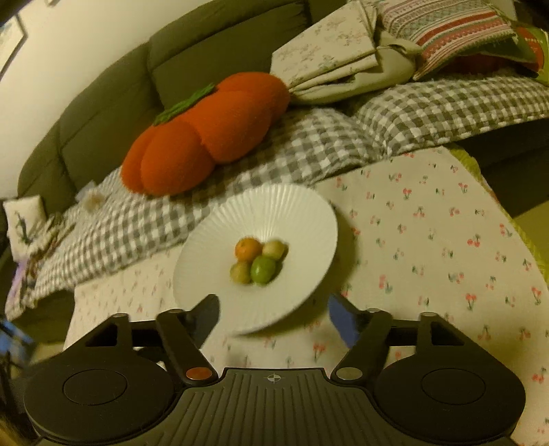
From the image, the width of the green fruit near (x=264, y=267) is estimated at 1.0 inches.
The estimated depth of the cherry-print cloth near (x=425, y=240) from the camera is 9.6 inches.
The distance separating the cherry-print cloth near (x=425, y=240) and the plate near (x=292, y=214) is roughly 6.5 inches.
